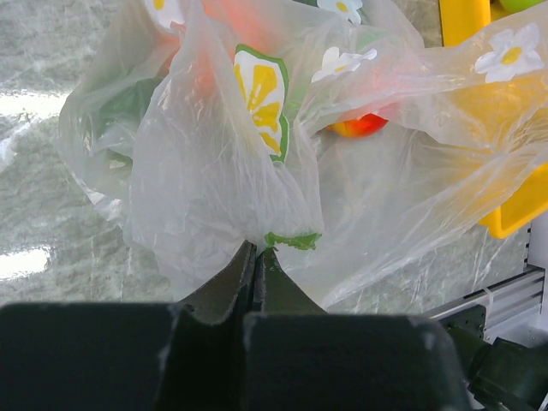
the spot at (65, 184) camera distance (cm) ... 25.9
the spot at (355, 303) camera range (cm) ... 42.0
depth to the spot at (53, 283) (cm) ... 26.6
the spot at (165, 293) depth value (cm) ... 30.9
line length the spot at (76, 20) to the spot at (53, 283) (cm) ... 20.3
closer to viewer the spot at (150, 50) vs the spot at (545, 290) ... spot at (150, 50)
distance the spot at (355, 303) to the spot at (65, 184) (cm) ... 34.1
distance from camera to the spot at (76, 20) (cm) ... 24.5
